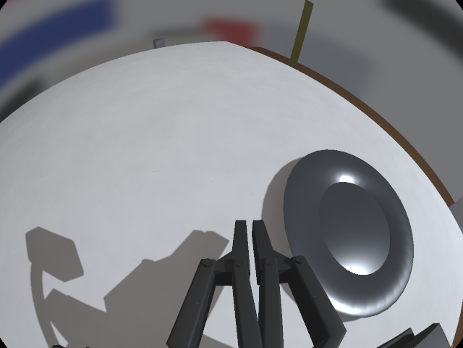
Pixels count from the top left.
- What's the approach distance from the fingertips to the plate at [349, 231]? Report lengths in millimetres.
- 17 mm
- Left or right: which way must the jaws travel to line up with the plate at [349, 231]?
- Right
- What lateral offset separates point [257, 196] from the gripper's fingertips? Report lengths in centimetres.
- Right 1 cm
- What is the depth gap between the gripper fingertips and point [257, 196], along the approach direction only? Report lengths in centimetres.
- 5 cm
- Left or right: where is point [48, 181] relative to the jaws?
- Left
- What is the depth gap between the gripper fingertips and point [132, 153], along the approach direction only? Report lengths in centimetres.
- 8 cm
